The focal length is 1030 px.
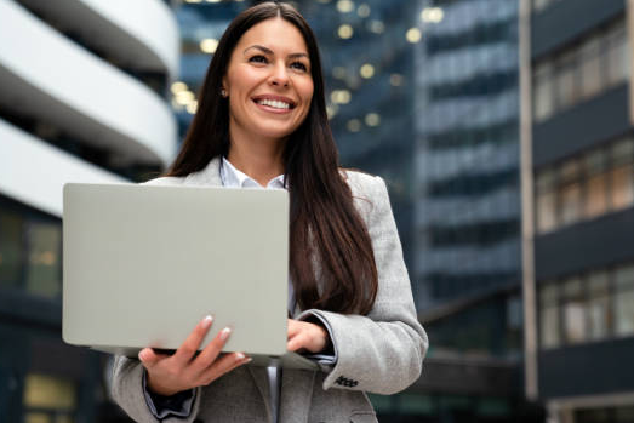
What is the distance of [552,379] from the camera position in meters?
31.1

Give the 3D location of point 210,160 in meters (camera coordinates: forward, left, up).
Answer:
(2.87, 0.30, 0.14)

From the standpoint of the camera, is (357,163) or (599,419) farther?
(357,163)

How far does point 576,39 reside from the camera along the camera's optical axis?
97.8ft

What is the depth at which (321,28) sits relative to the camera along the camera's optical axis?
188ft

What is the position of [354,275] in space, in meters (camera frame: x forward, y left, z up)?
(2.50, -0.09, -0.16)

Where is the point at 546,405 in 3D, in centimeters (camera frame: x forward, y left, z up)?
(3272, -732, -620)

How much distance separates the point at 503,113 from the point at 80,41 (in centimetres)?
1601

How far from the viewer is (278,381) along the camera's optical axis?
2.50 metres

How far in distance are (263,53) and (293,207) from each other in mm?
412

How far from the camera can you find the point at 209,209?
6.93ft

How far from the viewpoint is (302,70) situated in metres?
2.72

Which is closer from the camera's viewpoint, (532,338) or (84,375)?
(84,375)

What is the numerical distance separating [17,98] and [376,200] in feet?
72.2

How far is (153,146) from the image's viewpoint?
28465mm

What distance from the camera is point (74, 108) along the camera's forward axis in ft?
79.7

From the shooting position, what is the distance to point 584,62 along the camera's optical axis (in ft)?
96.7

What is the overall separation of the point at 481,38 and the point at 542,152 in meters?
8.57

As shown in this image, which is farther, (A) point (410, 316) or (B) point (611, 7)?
(B) point (611, 7)

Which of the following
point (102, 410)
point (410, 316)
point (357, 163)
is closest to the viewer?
point (410, 316)

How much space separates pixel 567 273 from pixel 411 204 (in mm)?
14490

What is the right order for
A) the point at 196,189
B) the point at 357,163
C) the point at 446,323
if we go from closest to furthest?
the point at 196,189 → the point at 446,323 → the point at 357,163

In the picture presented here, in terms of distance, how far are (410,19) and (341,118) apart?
9534 mm
